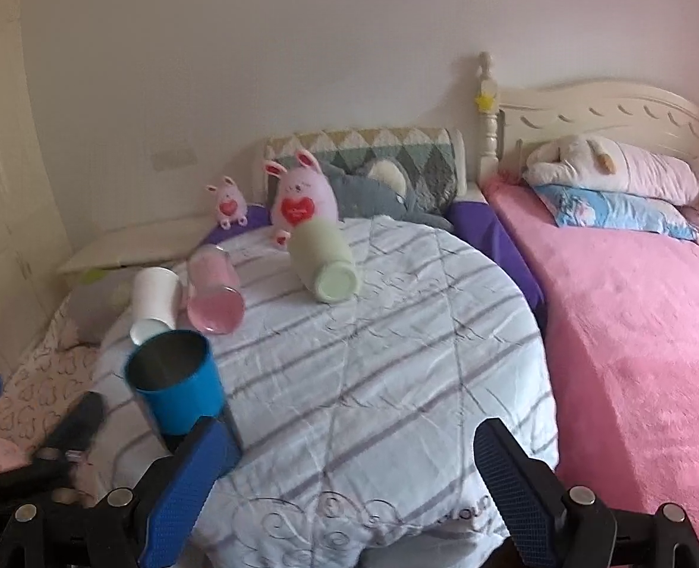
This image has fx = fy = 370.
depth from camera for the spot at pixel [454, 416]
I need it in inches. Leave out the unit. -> 11.2
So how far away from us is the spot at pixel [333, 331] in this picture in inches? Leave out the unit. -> 15.9
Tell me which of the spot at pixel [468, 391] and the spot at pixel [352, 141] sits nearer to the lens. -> spot at pixel [468, 391]
